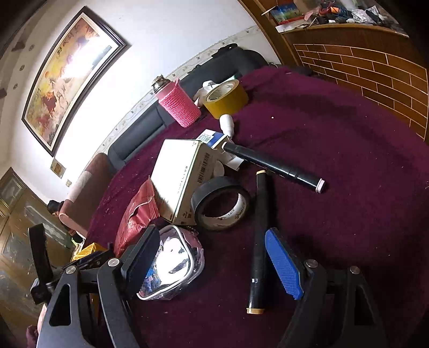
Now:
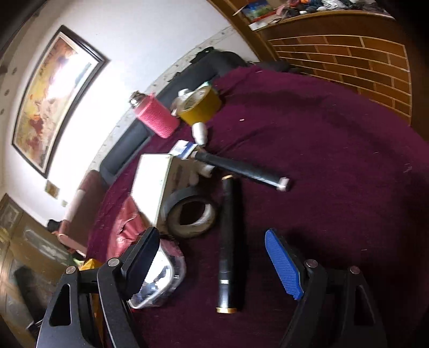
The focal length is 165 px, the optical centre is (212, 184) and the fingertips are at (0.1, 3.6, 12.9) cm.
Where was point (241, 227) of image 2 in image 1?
[273, 224]
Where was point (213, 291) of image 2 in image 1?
[237, 289]
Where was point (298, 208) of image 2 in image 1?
[332, 211]
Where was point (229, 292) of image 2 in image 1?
[257, 291]
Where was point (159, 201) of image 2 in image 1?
[183, 188]
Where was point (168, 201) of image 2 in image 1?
[200, 189]
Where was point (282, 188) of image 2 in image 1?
[317, 189]
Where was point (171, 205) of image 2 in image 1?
[203, 194]
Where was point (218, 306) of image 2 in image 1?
[247, 307]
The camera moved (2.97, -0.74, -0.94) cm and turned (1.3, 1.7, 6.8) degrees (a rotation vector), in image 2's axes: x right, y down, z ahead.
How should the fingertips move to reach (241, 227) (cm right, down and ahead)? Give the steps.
Match in image 1: (273, 224)
Lens distortion: too large to triangulate
Depth by eye ≈ 16.0 cm
Right of the camera = (x − centre x) × depth / focal length = (241 − 212) × 16.0 / 165 = 2.8 cm
Down from the camera = (y − centre y) × depth / focal length = (227 − 184) × 16.0 / 165 = 4.2 cm
Offset = (right, down, depth) − fingertips = (2.8, 4.2, 16.0) − (0.1, 3.6, 12.9) = (2.7, 0.6, 3.1) cm
Between the fingers? no
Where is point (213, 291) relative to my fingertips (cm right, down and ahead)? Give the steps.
Match in image 1: (237, 289)
Lens distortion: too large to triangulate
Depth by eye ≈ 13.5 cm
Right of the camera ≈ 0.2 cm
Down from the camera ≈ 10.3 cm
Offset = (right, down, depth) − fingertips = (0.2, 10.3, 13.5) − (0.1, 3.6, 12.9) = (0.1, 6.7, 0.6) cm
Between the fingers? no
